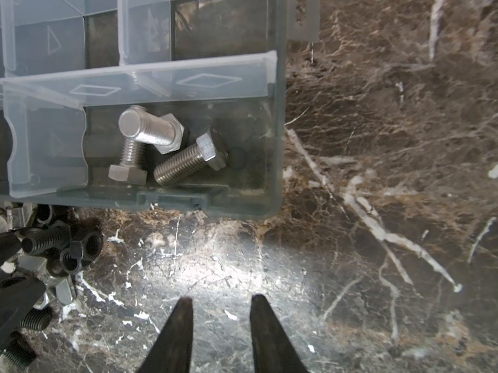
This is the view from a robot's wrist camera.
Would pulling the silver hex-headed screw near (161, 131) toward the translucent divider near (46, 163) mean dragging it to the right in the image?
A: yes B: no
B

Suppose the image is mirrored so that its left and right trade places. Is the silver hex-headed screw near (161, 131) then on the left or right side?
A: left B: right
B

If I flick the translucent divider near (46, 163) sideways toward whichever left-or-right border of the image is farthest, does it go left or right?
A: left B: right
B

